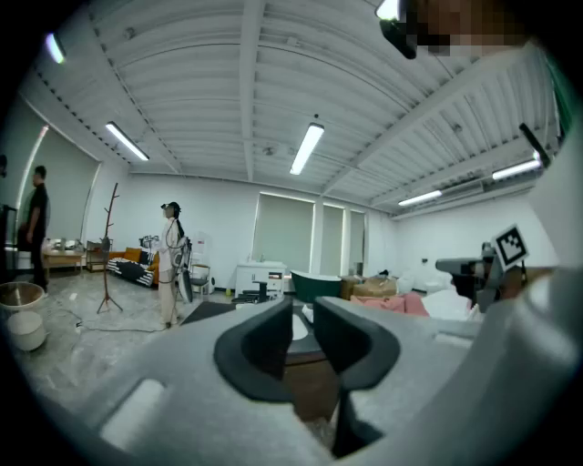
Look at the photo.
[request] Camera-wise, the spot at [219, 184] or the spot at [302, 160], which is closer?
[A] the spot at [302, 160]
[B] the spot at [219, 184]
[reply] [A]
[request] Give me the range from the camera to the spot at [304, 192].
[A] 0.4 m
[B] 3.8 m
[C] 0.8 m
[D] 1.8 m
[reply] [B]
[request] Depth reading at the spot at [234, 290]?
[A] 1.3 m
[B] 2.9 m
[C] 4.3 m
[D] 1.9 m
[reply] [B]
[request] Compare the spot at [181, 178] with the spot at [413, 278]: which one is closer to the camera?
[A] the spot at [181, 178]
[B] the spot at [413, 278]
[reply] [A]
